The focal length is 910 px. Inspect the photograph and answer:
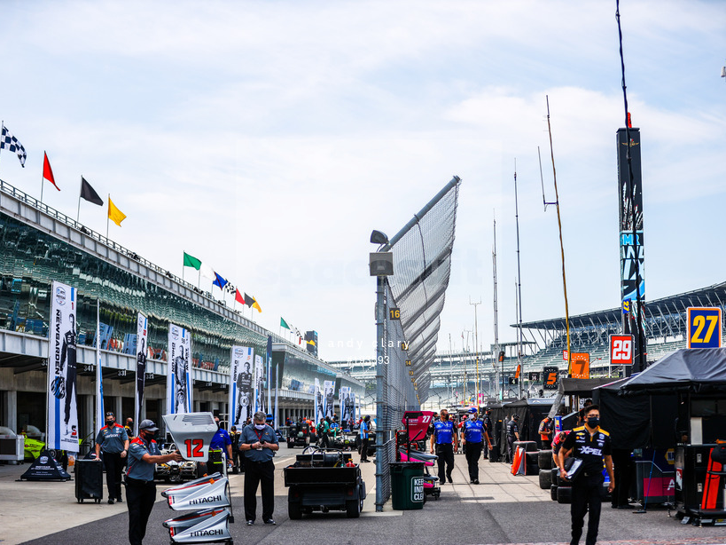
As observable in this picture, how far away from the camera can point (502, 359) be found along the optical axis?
58132mm

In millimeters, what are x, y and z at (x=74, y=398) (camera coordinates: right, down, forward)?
(-7428, 3234, 23470)

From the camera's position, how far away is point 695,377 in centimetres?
1340

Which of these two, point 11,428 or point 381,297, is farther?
point 11,428

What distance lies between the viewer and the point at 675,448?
14359 mm

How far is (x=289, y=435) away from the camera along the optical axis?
2154 inches

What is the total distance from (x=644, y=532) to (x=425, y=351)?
25563 millimetres

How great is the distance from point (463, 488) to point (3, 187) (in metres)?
21.7

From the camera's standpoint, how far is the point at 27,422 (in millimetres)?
49680

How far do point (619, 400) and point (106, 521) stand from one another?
8.48 m

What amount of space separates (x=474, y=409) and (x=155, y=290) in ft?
124

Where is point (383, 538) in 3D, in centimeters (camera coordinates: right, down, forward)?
(26, 344, 1178)

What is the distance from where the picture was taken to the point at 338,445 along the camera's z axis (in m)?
41.1

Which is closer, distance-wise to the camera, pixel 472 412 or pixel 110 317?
pixel 472 412

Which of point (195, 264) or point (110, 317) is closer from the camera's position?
point (110, 317)

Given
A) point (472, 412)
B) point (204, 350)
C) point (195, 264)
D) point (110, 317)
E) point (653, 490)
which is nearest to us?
point (653, 490)

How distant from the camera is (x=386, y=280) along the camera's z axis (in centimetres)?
1650

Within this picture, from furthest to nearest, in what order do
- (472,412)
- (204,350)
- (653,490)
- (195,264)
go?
(204,350)
(195,264)
(472,412)
(653,490)

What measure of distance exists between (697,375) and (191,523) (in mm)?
7659

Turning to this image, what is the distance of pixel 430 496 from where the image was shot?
17.9 m

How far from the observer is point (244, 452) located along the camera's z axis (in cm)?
1418

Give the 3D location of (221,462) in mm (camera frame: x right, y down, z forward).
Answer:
(-2414, 3221, 15477)

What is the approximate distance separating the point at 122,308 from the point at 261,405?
11.2 metres
